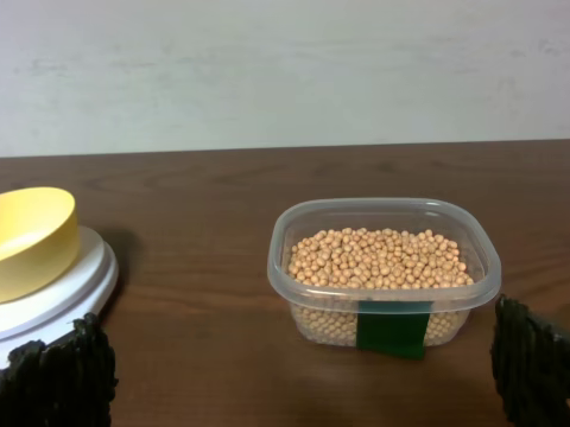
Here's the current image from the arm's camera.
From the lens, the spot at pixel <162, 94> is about 23 inches away.
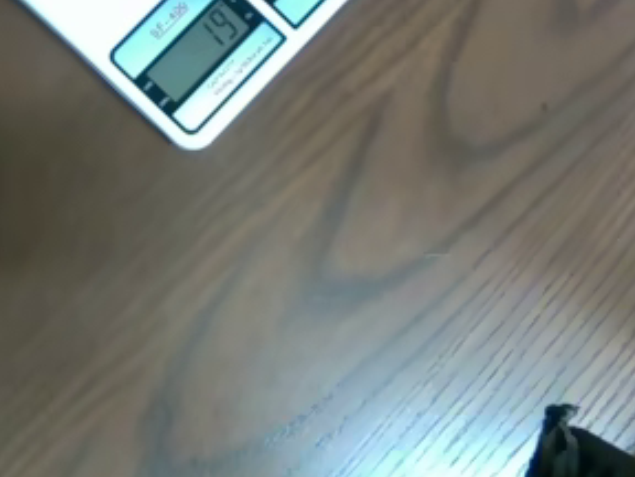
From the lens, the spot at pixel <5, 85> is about 13 inches away.
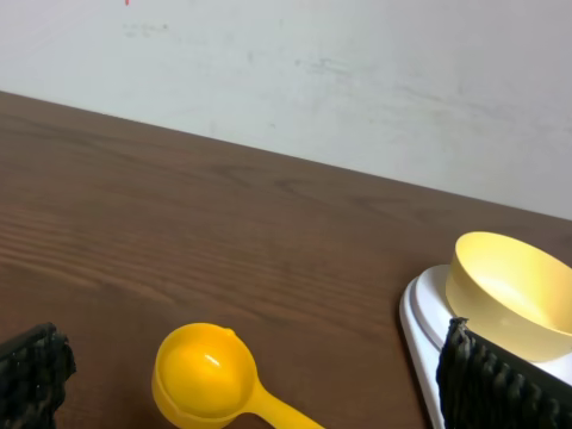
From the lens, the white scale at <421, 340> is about 13 inches away.
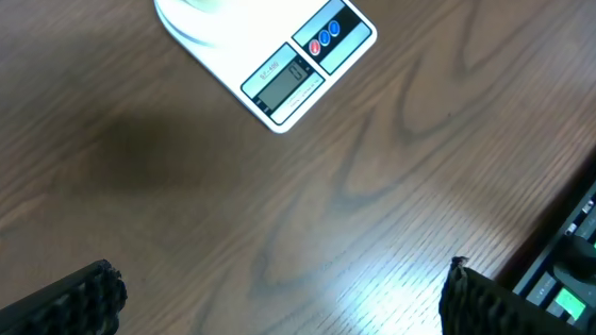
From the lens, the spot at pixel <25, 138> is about 13 inches away.
